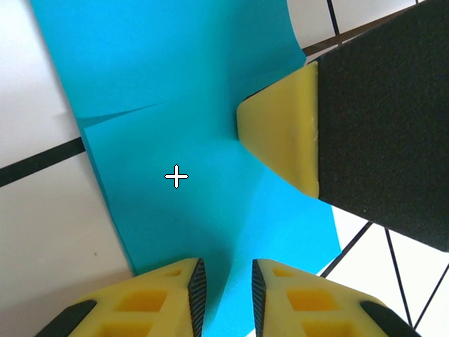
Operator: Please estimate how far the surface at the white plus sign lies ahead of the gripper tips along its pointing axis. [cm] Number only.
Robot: 1.1
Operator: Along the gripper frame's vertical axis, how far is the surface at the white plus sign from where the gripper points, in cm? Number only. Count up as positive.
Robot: +3.0
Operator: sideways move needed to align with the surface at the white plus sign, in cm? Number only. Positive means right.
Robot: -1.7
